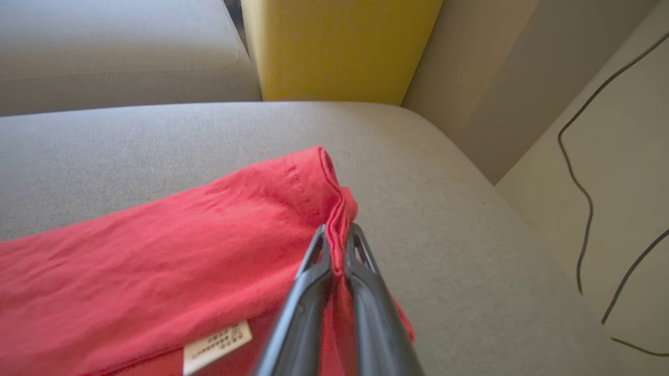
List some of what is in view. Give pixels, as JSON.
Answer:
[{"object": "small white label", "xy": [216, 344]}]

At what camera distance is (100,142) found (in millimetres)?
272

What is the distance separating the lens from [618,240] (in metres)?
0.44

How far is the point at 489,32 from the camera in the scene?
1.255 ft

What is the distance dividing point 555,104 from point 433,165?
32.8cm

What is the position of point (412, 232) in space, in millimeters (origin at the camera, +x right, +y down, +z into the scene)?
(76, 44, 256)

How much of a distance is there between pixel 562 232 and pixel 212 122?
67.4cm

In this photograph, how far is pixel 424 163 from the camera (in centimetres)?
34.1

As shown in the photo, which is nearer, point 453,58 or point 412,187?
point 412,187

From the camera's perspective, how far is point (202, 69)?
1.695 ft

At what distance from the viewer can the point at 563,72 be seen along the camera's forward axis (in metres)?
0.41

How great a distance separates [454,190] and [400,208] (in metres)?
0.09

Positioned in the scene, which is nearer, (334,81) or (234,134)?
(234,134)

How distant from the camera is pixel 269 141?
12.32 inches

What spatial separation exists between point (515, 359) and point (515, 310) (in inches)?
1.63

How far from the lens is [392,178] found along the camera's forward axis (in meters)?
0.30

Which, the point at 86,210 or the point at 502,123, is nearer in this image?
the point at 86,210

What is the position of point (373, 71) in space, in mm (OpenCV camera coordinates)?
(75, -229, 510)
